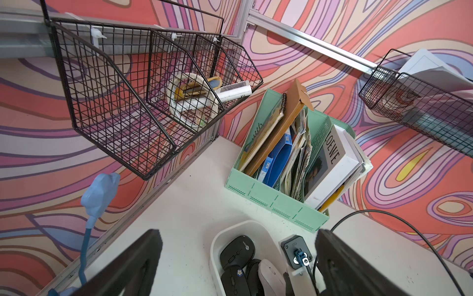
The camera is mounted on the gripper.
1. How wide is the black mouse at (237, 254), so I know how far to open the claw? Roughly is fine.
6 centimeters.
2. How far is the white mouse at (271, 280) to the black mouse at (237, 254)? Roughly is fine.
9 centimeters.
